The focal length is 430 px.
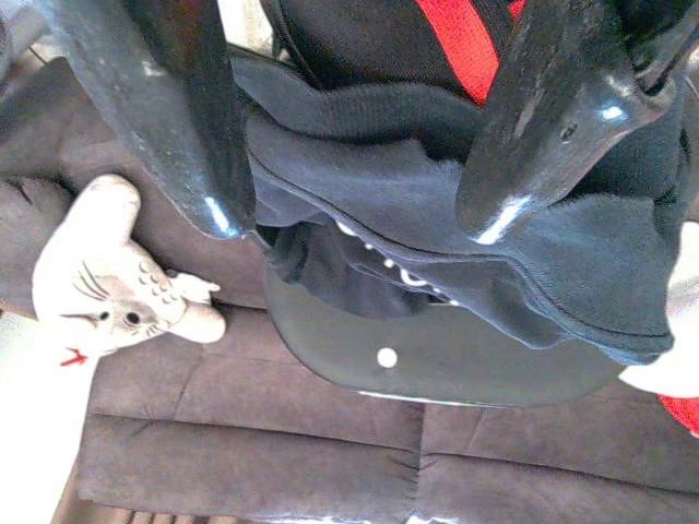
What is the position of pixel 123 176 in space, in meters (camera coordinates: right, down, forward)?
(-0.377, -0.151, 0.727)

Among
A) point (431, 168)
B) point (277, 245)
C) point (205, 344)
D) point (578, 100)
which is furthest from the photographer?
point (205, 344)

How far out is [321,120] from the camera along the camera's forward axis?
0.134 meters

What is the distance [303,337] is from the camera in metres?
0.502

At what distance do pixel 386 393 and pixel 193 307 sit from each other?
65.0 centimetres

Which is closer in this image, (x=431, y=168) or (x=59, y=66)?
(x=431, y=168)

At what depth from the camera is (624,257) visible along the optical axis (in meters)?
0.141

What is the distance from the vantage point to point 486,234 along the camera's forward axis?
4.02 inches

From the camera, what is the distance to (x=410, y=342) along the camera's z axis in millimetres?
476

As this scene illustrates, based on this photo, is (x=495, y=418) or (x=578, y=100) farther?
(x=495, y=418)

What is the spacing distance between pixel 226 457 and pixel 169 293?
42.3 centimetres

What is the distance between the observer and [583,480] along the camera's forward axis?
927 millimetres

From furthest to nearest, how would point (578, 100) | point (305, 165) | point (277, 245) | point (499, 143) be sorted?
point (277, 245)
point (305, 165)
point (499, 143)
point (578, 100)

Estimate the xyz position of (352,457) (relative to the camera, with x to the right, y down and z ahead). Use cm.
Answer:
(0.5, 44.6, 101.7)

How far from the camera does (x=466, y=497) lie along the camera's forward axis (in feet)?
3.148

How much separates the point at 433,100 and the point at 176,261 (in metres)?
0.867

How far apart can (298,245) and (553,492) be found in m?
0.893

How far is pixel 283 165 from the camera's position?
0.510 feet

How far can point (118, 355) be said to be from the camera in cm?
108.2

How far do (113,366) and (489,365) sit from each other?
0.977 m

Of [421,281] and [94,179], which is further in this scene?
[94,179]

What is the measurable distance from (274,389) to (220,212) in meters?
1.005

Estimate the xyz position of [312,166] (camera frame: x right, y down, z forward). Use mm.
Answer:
(-12, -33, 144)
